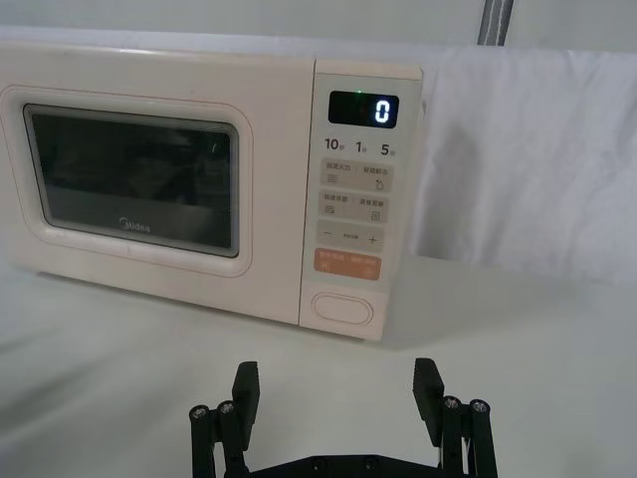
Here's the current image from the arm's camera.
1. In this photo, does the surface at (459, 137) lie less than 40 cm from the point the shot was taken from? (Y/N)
N
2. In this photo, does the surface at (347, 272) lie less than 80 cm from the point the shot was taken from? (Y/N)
Y
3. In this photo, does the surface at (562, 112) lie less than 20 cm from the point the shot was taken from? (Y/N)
N
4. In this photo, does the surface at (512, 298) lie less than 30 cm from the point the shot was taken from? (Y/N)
N
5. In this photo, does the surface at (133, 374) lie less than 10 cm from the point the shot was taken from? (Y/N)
N
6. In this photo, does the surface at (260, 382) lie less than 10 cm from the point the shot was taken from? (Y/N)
N
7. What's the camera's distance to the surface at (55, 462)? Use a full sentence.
The surface at (55, 462) is at a depth of 25.2 cm.
